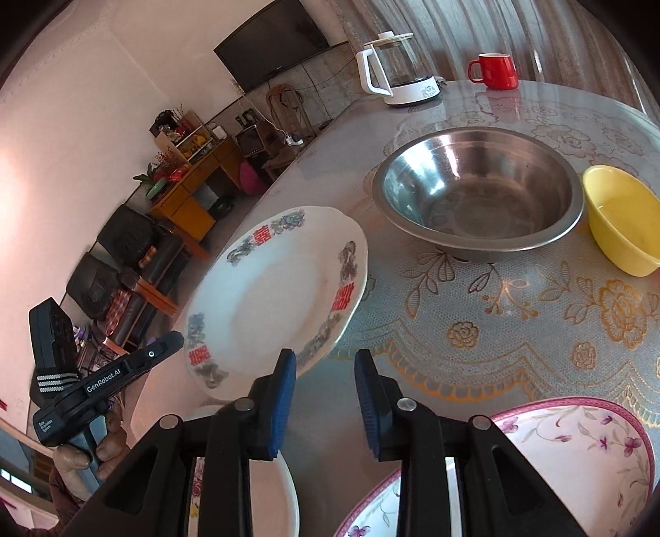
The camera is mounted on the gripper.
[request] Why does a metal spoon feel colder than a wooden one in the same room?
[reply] Metal conducts heat away from your hand faster than wood does.
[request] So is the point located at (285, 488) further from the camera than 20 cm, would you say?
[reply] No
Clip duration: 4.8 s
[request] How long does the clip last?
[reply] The clip lasts 4.8 s.
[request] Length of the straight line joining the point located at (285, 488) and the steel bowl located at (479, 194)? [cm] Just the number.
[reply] 27.8
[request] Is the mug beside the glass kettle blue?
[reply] No, it's red.
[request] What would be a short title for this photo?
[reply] Gripper over a dining table
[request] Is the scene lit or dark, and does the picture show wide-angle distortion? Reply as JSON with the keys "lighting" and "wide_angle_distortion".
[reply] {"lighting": "lit", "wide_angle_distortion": true}
